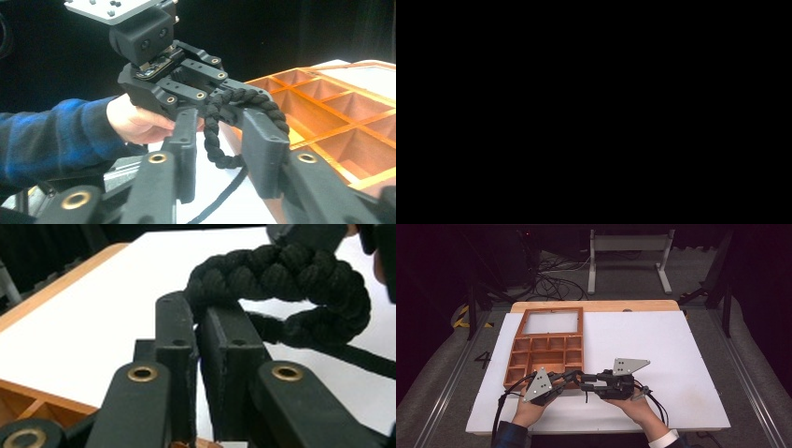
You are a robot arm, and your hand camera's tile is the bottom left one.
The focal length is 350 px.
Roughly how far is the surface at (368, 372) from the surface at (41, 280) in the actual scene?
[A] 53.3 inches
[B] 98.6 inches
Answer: B
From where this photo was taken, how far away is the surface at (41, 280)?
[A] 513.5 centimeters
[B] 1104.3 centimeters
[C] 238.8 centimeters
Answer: C
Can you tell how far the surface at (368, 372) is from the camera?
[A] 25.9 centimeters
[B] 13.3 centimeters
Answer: A
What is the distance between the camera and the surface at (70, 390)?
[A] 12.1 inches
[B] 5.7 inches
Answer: A
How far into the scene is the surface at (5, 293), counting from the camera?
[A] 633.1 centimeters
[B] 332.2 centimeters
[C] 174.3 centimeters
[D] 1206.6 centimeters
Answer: C
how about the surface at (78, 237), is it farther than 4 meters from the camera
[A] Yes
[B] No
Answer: B
